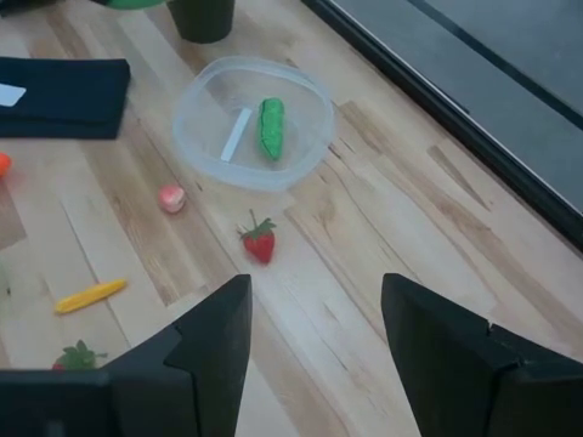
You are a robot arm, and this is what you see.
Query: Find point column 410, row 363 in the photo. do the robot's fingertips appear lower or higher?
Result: In the photo, the robot's fingertips appear higher than point column 410, row 363.
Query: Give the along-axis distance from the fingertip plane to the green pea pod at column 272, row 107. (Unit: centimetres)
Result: The fingertips would come level with the green pea pod at column 272, row 107 after a forward move of 39.2cm.
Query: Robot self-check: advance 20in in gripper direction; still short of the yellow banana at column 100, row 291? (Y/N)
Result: N
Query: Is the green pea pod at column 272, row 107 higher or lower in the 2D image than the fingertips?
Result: The green pea pod at column 272, row 107 is higher in the 2D image.
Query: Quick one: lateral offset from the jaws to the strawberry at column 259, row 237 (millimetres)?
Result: In the left-right direction, the strawberry at column 259, row 237 is displaced from the claw by 32mm left.
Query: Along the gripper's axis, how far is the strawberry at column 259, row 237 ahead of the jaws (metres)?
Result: Looking down the gripper's axis, the fingertips are behind the strawberry at column 259, row 237 by 0.269m.
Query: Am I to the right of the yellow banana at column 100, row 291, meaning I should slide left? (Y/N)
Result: Y
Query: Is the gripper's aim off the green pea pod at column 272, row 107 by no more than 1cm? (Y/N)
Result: N
